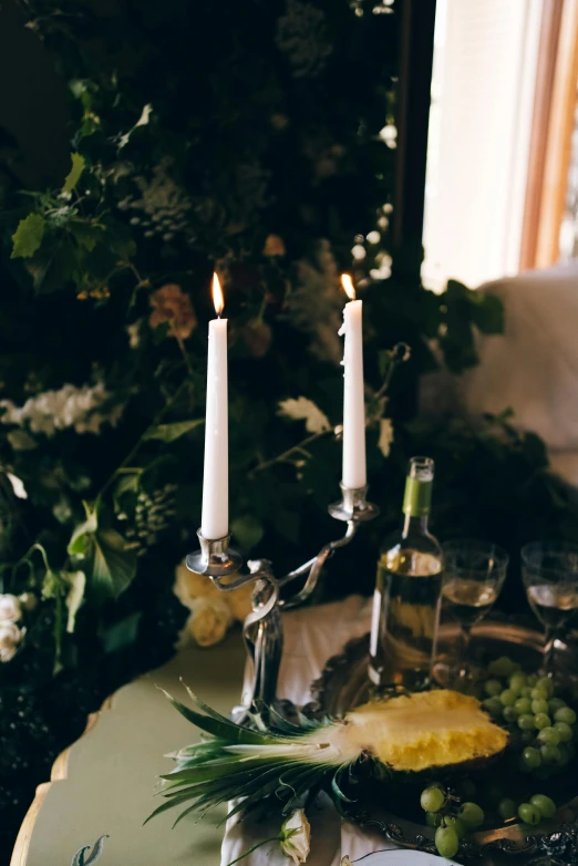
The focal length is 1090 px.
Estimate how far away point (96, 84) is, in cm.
134.2
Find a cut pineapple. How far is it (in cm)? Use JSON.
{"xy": [323, 750], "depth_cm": 115.3}
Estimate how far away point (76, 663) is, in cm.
142.2
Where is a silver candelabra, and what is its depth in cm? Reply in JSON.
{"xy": [270, 593], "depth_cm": 118.0}
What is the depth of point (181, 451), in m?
1.417
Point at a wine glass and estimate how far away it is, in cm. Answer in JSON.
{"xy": [471, 587], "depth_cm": 136.6}
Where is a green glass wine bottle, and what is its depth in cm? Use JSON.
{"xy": [409, 590], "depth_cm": 130.3}
